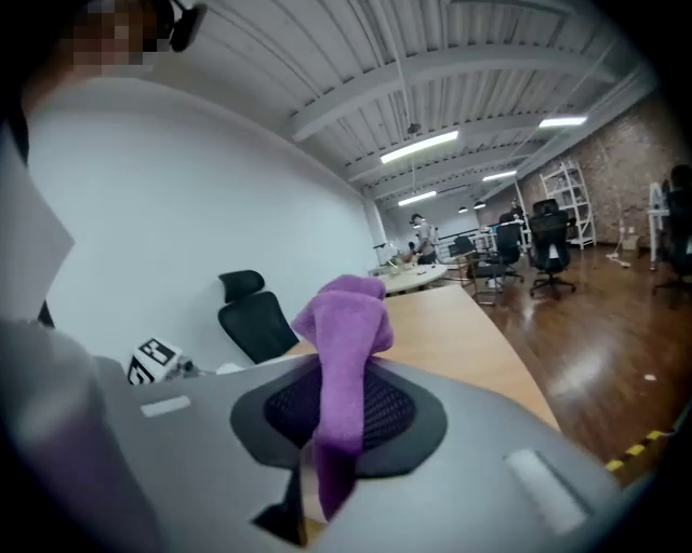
(1) Please report the distance between the lens and the purple cloth at <344, 325>. Don't use digits.
Solution: ninety-five millimetres
(2) please estimate depth for pixel <355, 387>
Don't use digits.
Solution: eighty-six millimetres
(3) Using depth, how far is pixel <378, 310> from the purple cloth at <344, 325>? Don't use digits.
Solution: twenty-three millimetres
(4) How far is pixel <358, 420> from where the picture was taken? Don't use digits.
Solution: eighty-one millimetres
(5) Measure pixel <358, 420> to pixel <356, 381>, straight line. Don't use digits.
Solution: twenty-seven millimetres
(6) distance from camera to pixel <340, 416>? Don't use digits.
Solution: eighty millimetres
(7) I need the actual distance from pixel <325, 339> to pixel <355, 387>, not the on-screen one. Don't use digits.
Solution: thirty-four millimetres
(8) Is pixel <356, 381> less than 60 millimetres from the camera? (Y/N)
Solution: N
